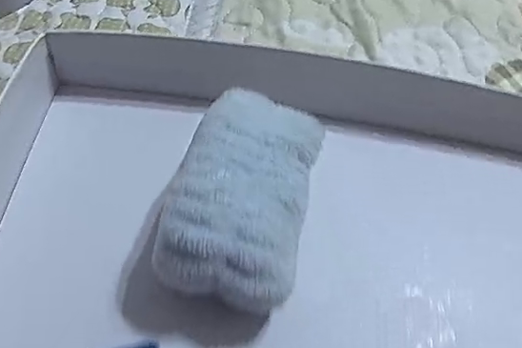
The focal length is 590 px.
- Ignore everything else; how wide is the light blue fluffy roll? No need to be exact. Use a full sentence.
- The width of the light blue fluffy roll is 5 cm.
- checking depth order, the shallow white box or the light blue fluffy roll nearer the camera? Use a full sentence.
- In the depth comparison of the shallow white box and the light blue fluffy roll, the closer one is the light blue fluffy roll.
